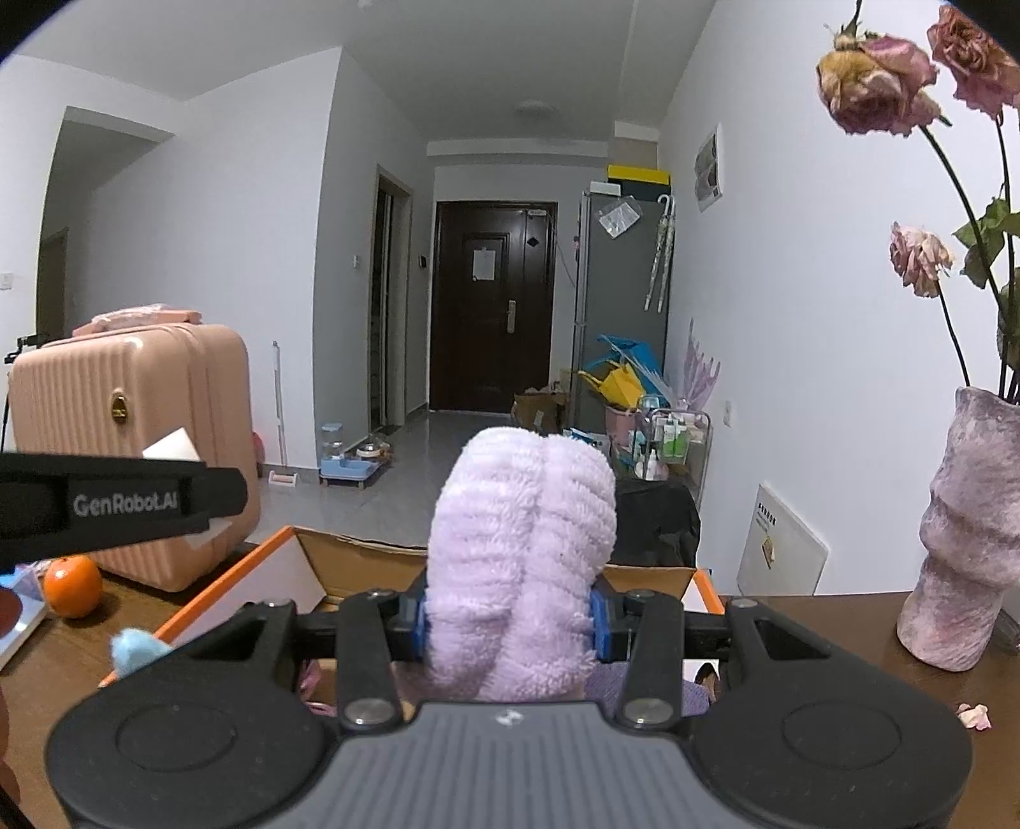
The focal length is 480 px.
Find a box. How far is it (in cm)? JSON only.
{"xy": [313, 568], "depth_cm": 36.8}
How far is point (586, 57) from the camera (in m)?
2.099
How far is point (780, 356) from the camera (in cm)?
114.9
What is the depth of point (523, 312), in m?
4.408
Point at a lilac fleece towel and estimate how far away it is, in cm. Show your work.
Position in the image: (522, 536)
Opposite edges: (428, 558), (589, 589)
Size in the image = √((589 − 428)² + (589 − 558)²) = 164 px
Physical size ≈ 4.0 cm
Depth = focal length × physical size ÷ size in the image = 480 × 4.0 ÷ 164 = 11.7 cm
